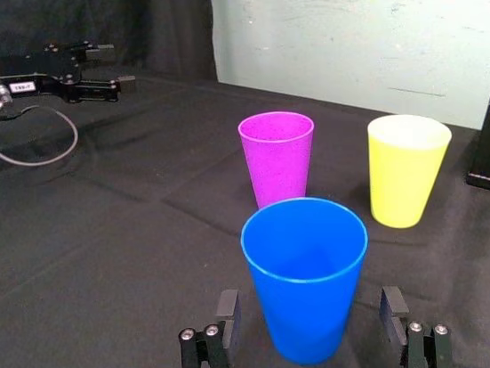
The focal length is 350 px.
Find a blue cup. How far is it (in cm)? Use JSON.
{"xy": [305, 243], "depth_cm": 21.7}
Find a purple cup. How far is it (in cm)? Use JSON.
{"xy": [271, 174], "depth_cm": 29.0}
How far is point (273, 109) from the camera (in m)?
0.560
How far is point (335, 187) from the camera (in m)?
0.362
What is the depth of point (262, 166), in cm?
28.7
